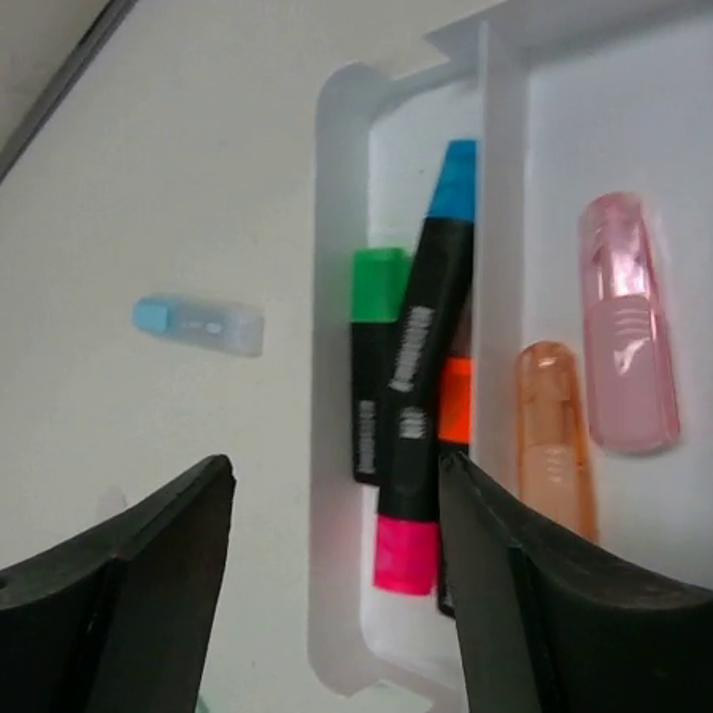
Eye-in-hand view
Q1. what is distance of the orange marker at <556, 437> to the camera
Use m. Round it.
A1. About 0.22 m

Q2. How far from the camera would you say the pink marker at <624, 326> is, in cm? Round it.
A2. About 21 cm

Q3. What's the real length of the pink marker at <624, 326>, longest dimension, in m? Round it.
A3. About 0.09 m

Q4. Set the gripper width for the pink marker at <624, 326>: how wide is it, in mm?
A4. About 25 mm

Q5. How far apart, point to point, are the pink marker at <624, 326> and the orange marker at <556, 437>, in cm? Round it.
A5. About 4 cm

